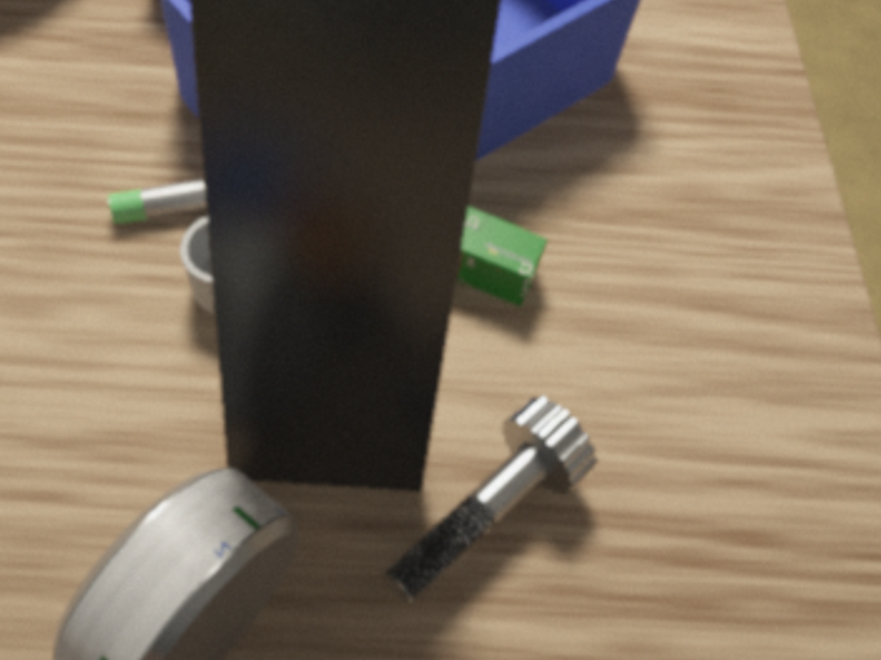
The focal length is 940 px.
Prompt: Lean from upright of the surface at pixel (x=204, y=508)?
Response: 62°

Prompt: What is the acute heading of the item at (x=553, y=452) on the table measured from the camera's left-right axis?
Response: 44°

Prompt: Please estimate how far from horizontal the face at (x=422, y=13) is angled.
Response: 75°

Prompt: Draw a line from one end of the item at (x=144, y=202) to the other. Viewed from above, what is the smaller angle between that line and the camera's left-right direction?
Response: 16°

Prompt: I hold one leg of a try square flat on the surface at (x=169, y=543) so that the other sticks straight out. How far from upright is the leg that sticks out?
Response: 6°

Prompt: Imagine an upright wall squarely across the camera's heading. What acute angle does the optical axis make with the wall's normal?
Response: 61°

